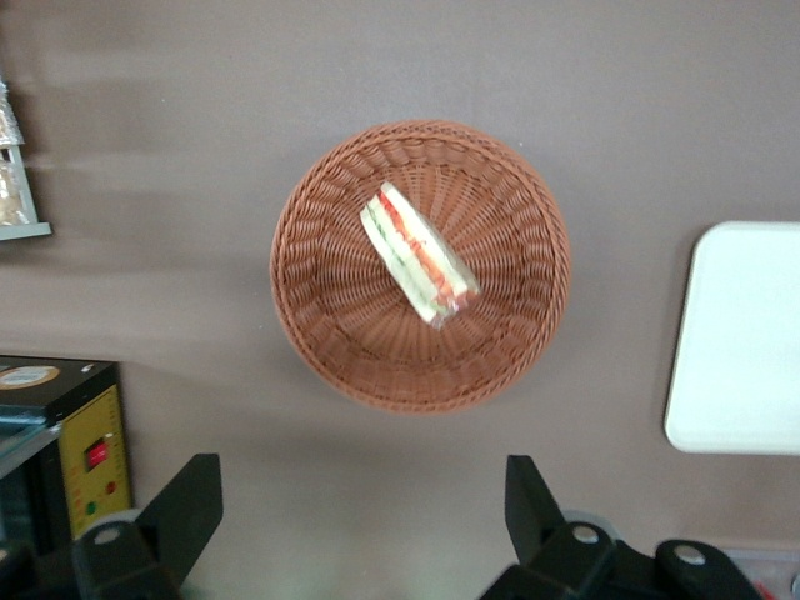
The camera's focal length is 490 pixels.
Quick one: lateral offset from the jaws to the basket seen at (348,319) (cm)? 4.6 centimetres left.
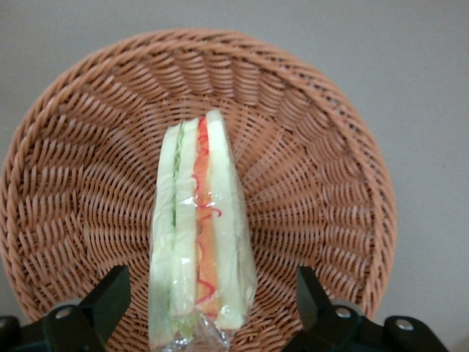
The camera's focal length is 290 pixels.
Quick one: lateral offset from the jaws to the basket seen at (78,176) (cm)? 12.3 centimetres left.
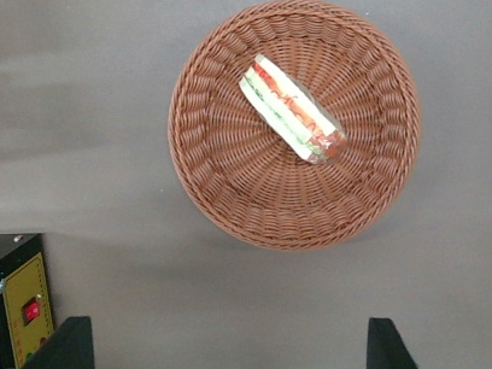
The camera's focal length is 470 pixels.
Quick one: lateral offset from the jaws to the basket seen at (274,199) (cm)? 2.2 centimetres right.
